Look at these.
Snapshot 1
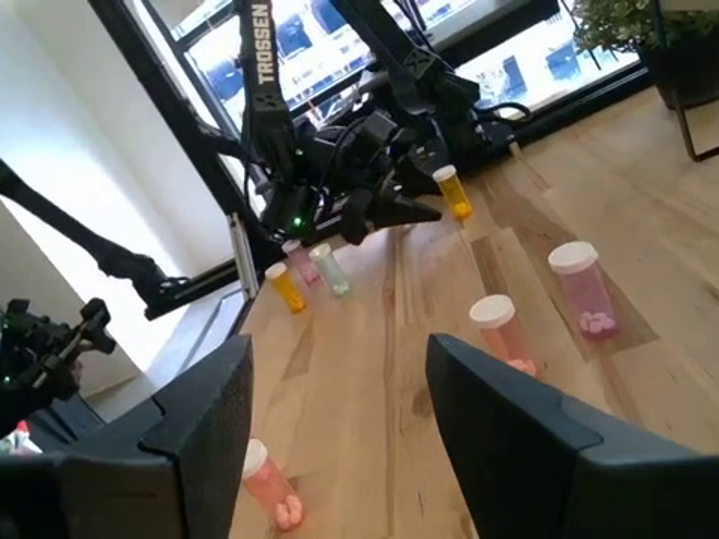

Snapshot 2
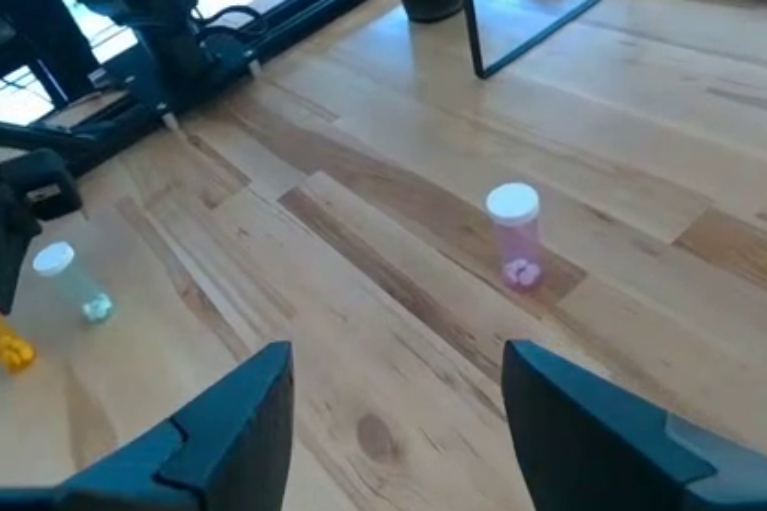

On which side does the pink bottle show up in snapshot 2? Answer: right
